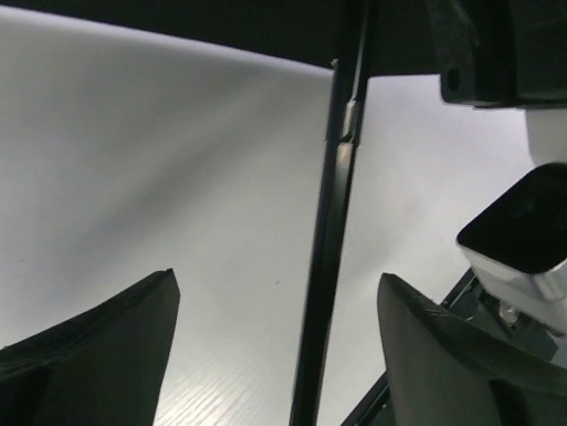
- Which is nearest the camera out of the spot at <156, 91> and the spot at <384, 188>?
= spot at <156, 91>
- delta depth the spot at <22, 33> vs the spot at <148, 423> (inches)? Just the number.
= 12.2
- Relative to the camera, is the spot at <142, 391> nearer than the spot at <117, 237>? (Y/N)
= Y
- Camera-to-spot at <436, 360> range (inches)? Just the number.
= 3.4
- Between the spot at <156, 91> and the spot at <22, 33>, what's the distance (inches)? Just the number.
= 4.8
